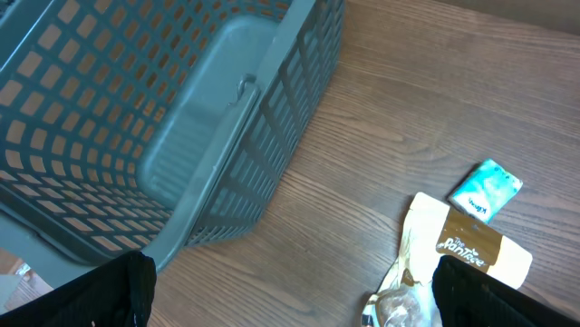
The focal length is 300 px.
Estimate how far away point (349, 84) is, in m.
0.488
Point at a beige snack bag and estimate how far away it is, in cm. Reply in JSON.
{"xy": [441, 232], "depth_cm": 35.8}
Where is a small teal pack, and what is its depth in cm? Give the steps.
Location: (490, 186)
Edges: (465, 213), (505, 171)
Span in pixels = √((505 − 465)² + (213 − 171)²) = 58 px
Real span ≈ 7.6 cm
Distance = focal length × real span ÷ span in pixels = 300 × 7.6 ÷ 58 = 39.3 cm
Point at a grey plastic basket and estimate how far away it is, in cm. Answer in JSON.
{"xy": [161, 91], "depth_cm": 47.2}
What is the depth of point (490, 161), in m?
0.388
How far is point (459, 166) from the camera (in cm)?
42.0
